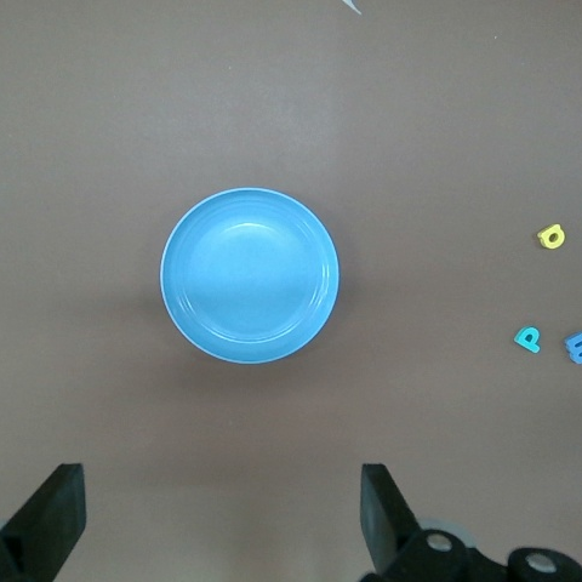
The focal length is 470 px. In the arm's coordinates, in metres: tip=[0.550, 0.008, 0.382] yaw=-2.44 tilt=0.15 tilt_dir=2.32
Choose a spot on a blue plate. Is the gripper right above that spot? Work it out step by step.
Blue plate: pixel (247, 263)
Going straight down, the gripper lands at: (241, 271)
Offset right in the image ≈ 0.008 m
Offset up in the image ≈ 0.009 m
Image right, in the arm's axes = (cos(yaw), sin(yaw)) = (cos(-2.44), sin(-2.44)) = (-0.764, -0.645)
Image up, in the arm's axes = (-sin(yaw), cos(yaw)) = (0.645, -0.764)
Move = offset right · image right + offset up · image up = 0.008 · (-0.764, -0.645) + 0.009 · (0.645, -0.764) = (0.000, -0.012) m
Target = tip + move = (0.550, 0.008) + (0.000, -0.012) = (0.550, -0.004) m
Distance to move = √(0.000² + (-0.012)²) = 0.012 m
Lined up (within 0.02 m)? 0.012 < 0.02, so yes
